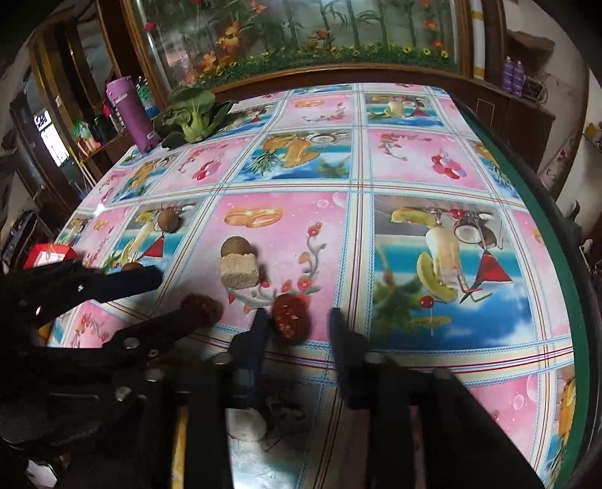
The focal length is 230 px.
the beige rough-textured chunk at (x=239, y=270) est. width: 2.5 centimeters
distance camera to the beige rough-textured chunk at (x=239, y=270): 13.8 centimeters
